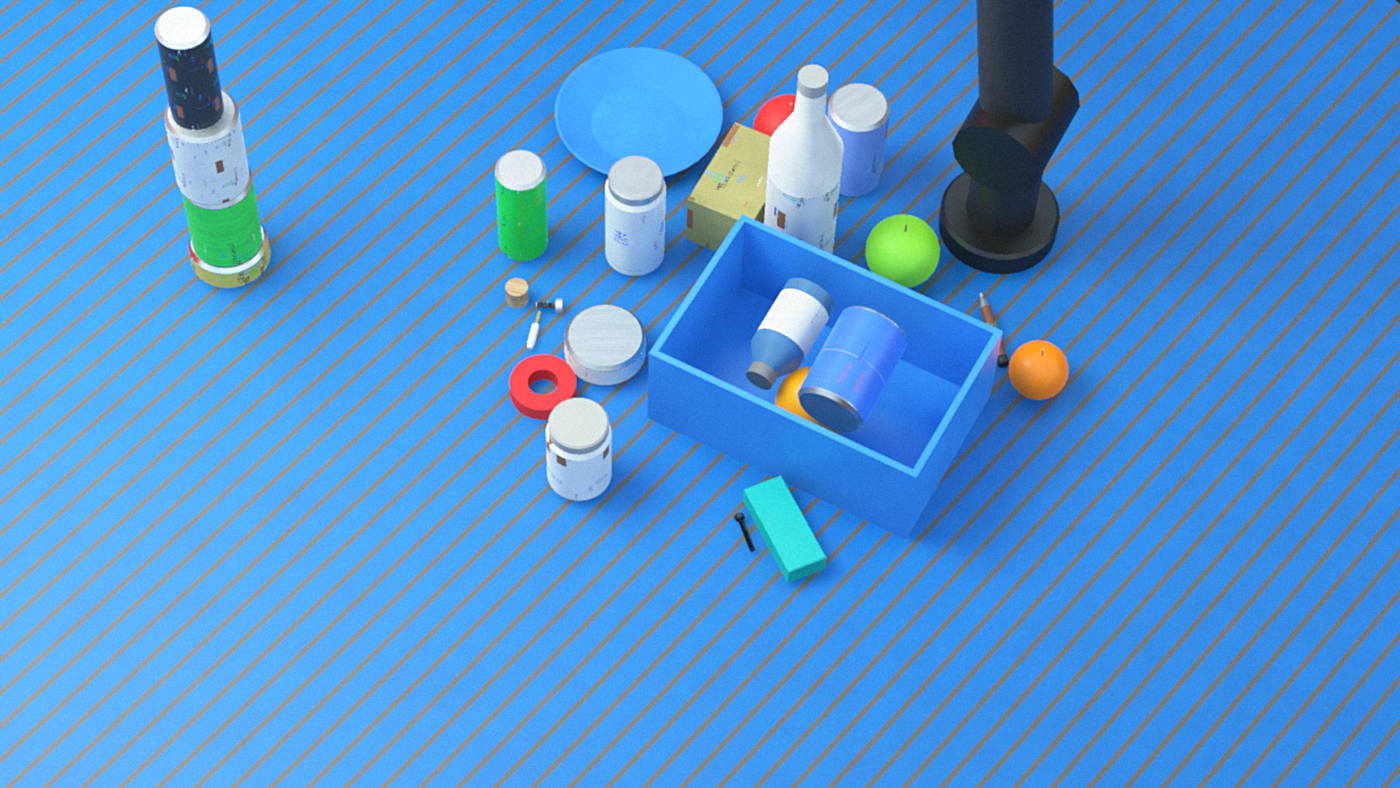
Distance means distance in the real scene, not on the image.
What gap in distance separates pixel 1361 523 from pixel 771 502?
60.6cm

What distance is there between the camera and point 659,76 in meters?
3.319

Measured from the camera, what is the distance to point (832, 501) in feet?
9.925

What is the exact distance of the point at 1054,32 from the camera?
11.099ft

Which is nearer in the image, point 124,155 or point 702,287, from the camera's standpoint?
point 702,287

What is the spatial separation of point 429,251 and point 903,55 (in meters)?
0.594

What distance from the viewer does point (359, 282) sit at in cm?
316.7

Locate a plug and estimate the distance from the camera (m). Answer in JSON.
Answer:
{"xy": [533, 332], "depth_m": 3.128}

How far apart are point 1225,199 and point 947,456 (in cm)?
48.7

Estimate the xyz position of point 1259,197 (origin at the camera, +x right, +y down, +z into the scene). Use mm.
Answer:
(615, -216, 3261)

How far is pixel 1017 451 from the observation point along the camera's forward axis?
3.072 metres

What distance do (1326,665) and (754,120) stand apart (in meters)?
0.855

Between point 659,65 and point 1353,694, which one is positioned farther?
point 659,65

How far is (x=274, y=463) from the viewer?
9.975 ft

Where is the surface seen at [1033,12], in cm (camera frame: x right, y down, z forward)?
(32.6, -37.3, 289.6)

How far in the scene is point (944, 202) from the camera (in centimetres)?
320.3

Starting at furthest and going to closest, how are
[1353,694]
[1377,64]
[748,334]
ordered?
[1377,64], [748,334], [1353,694]

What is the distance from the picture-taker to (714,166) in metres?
3.173

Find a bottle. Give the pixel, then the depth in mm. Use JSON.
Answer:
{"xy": [788, 331], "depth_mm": 3012}
